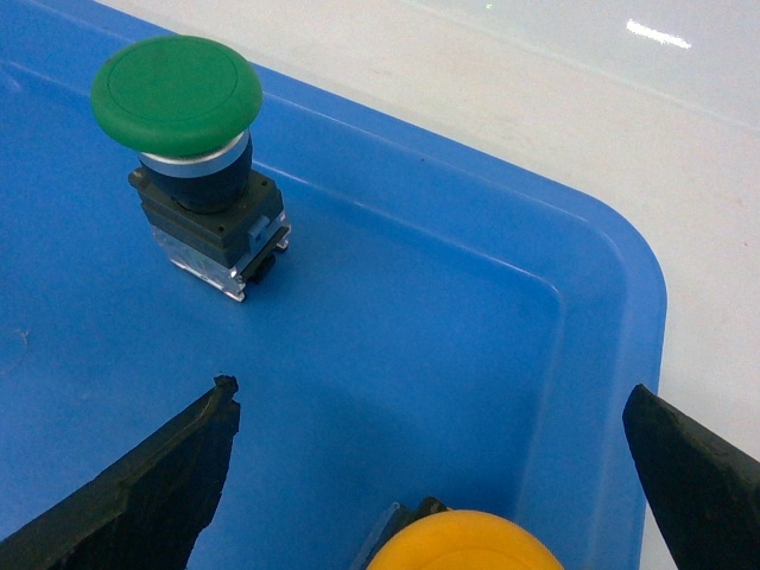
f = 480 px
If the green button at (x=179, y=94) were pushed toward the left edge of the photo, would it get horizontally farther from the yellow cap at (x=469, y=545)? yes
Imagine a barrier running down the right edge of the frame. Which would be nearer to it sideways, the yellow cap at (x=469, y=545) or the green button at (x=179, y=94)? the yellow cap
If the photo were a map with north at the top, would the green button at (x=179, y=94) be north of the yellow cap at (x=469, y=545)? yes
